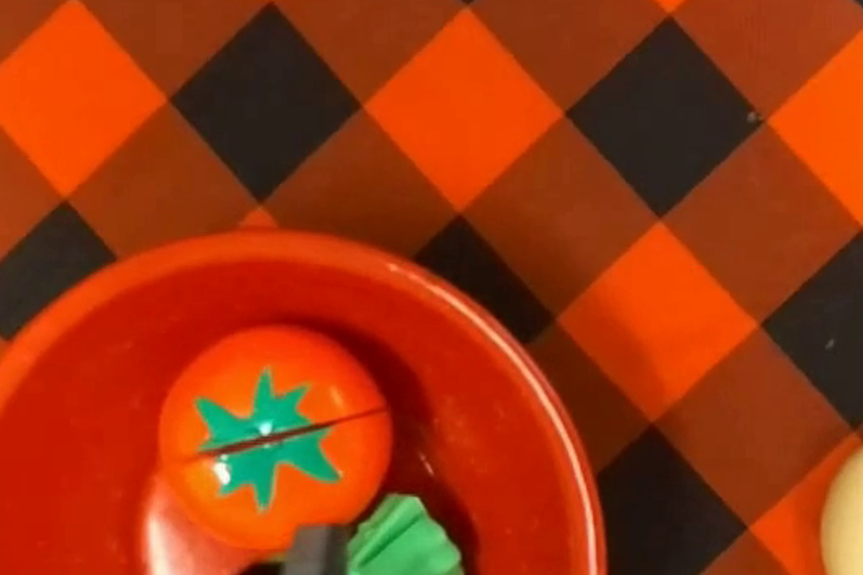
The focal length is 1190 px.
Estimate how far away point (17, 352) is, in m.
0.285
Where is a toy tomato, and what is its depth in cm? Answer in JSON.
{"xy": [272, 409], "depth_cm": 29.2}
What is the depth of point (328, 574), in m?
0.140
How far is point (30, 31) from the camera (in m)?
0.337
